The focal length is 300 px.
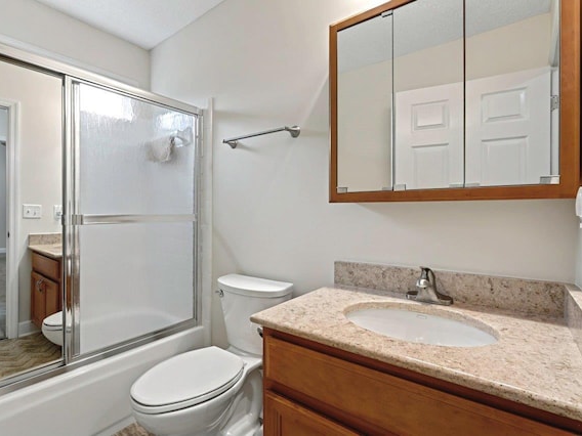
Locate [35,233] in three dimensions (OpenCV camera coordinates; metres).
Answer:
(-1.76, 0.11, 1.99)

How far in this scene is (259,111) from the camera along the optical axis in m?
1.78

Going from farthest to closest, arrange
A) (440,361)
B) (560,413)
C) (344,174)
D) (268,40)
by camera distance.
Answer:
(268,40)
(344,174)
(440,361)
(560,413)

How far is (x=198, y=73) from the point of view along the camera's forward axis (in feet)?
6.99

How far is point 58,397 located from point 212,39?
2217 mm

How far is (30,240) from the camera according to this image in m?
1.97

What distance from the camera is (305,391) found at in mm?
882

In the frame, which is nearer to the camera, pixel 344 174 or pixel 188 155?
pixel 344 174

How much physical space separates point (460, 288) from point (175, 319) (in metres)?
1.64

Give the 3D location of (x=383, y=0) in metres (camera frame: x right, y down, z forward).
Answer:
(0.40, -0.94, 1.33)

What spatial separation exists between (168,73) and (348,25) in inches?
64.0

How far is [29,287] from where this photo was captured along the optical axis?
6.08 ft

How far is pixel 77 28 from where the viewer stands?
6.90 feet

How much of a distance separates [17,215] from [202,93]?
149 cm

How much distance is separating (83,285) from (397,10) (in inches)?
75.7

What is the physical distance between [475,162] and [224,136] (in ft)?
4.71

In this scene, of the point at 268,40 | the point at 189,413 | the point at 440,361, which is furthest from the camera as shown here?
the point at 268,40

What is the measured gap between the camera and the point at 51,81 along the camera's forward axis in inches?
74.4

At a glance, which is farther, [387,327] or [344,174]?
[344,174]

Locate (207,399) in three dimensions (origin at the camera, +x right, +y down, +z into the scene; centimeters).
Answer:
(-33, 71, 117)

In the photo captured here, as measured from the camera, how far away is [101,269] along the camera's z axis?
61.9 inches

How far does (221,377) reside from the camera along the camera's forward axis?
4.25 ft

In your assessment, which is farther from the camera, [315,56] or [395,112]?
[315,56]
